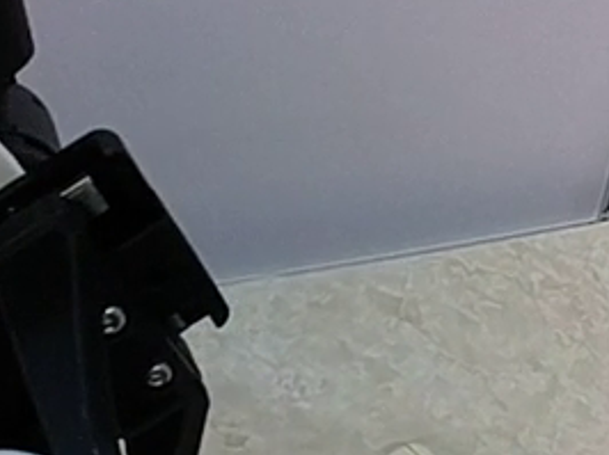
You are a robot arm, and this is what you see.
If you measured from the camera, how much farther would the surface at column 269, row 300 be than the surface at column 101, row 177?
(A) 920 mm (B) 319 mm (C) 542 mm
C
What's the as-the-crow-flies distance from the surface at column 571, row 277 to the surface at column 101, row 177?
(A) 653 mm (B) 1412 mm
A
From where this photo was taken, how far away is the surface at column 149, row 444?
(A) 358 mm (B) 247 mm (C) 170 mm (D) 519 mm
C
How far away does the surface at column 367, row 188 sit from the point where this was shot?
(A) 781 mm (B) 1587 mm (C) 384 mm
A
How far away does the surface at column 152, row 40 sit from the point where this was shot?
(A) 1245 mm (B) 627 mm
B
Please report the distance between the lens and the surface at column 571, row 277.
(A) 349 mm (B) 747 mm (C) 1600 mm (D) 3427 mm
B
